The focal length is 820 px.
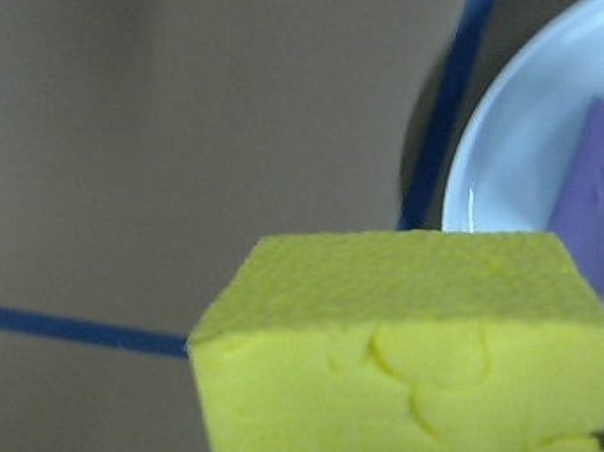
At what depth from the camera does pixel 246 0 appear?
10.84 inches

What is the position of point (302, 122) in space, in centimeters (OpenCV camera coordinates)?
(0.0, -3.7, 29.3)

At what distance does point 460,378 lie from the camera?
0.112 metres

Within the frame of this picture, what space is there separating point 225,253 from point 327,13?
0.098m

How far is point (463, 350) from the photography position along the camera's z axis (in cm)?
11.1

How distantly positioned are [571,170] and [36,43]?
196 millimetres

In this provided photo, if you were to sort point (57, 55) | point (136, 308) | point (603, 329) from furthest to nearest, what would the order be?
point (136, 308), point (57, 55), point (603, 329)

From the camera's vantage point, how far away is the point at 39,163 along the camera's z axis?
29.6 centimetres

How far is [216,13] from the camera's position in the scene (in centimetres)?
27.7

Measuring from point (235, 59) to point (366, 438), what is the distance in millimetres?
191

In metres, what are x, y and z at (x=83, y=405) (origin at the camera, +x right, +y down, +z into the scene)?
(-0.087, 0.072, 0.337)

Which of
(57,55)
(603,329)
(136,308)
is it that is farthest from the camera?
(136,308)

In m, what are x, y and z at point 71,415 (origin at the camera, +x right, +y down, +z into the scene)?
(-0.093, 0.076, 0.338)

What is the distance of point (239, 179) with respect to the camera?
30.1 centimetres

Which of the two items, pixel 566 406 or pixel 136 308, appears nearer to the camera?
pixel 566 406

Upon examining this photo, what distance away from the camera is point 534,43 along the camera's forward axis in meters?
0.273

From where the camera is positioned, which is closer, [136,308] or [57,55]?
[57,55]

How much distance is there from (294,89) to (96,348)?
129 mm

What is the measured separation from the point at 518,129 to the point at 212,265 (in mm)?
125

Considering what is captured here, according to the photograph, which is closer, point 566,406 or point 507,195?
point 566,406

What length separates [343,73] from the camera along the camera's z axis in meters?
0.286

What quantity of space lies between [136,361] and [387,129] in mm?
135

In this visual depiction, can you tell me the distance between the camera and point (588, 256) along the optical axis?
269 mm
